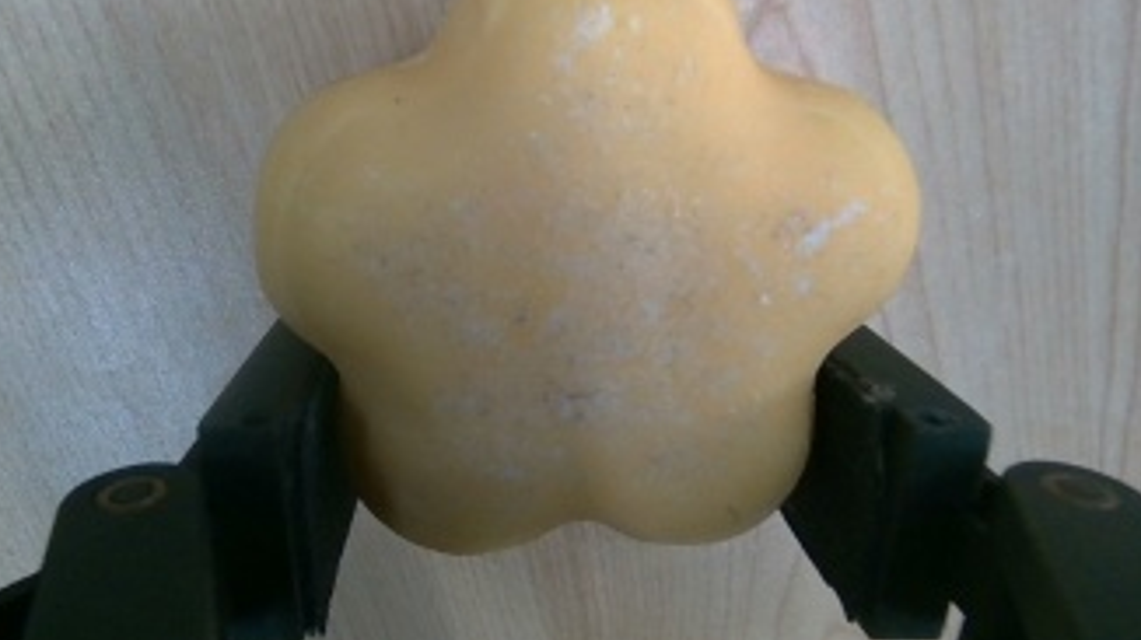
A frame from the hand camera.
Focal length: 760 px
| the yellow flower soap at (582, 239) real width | 2.3 inches |
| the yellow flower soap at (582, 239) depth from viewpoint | 2.6 inches |
